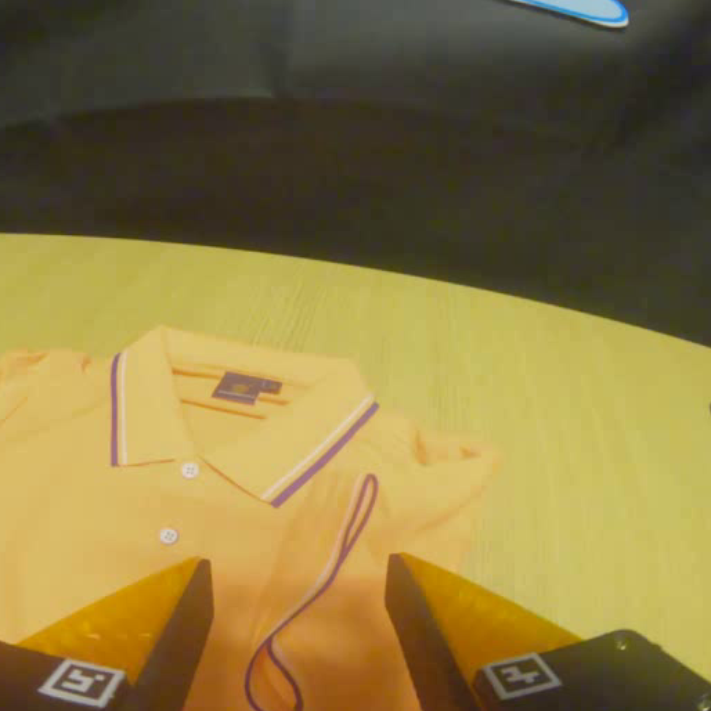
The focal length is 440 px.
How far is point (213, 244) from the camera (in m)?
0.456
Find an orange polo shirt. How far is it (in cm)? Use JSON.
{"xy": [68, 469], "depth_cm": 22.2}
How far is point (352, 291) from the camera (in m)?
0.393
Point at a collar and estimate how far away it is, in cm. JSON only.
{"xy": [284, 451], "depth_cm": 24.3}
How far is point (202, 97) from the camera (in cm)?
34.7
